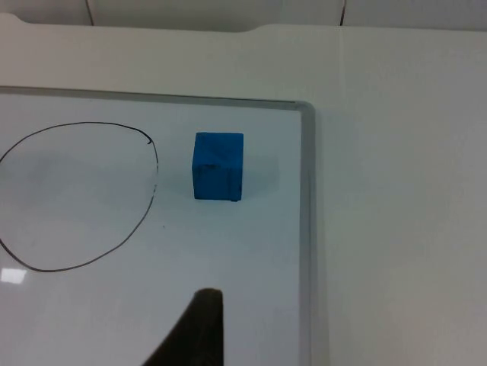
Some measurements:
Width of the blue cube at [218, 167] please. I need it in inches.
about 2 in
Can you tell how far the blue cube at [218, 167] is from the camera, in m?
about 0.45 m
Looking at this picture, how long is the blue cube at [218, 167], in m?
about 0.07 m
